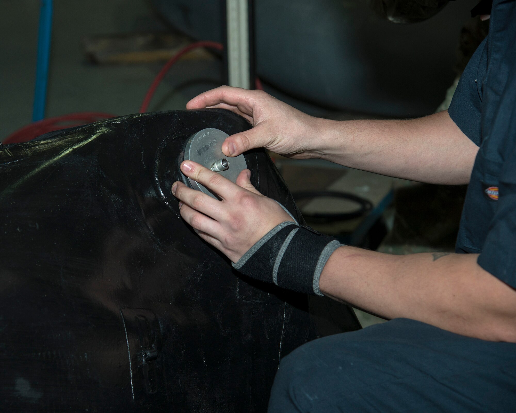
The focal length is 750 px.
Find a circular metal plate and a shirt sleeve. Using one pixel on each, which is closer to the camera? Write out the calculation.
Circular metal plate: pixel (211, 154), depth ~ 100.6 cm
Shirt sleeve: pixel (470, 95), depth ~ 114.6 cm
Comparison: 100.6 < 114.6
Closer: circular metal plate
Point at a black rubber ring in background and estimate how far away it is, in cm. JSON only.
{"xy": [334, 215], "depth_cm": 209.2}
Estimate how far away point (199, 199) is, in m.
0.956
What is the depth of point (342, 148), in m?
1.187
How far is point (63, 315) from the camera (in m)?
0.865
